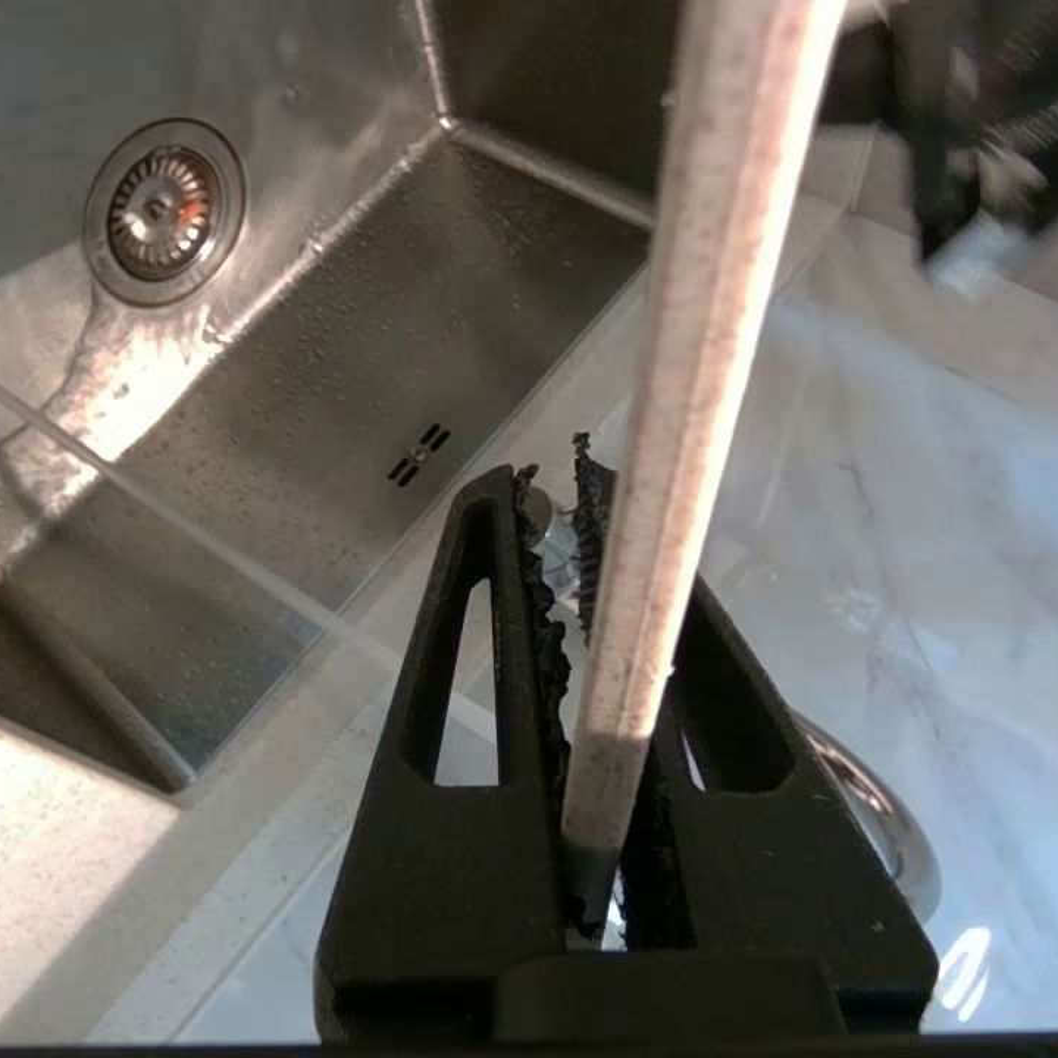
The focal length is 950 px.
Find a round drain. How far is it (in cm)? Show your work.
Position in the image: (165, 193)
Endpoints: (122, 297), (206, 127)
Apparent size = √((206 − 122)² + (297 − 127)²) = 190 px
True size ≈ 11.2 cm
Depth = focal length × true size / apparent size = 950 × 11.2 / 190 = 56.0 cm
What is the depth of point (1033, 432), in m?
0.672
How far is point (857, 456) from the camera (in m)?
0.679
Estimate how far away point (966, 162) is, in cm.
32.2
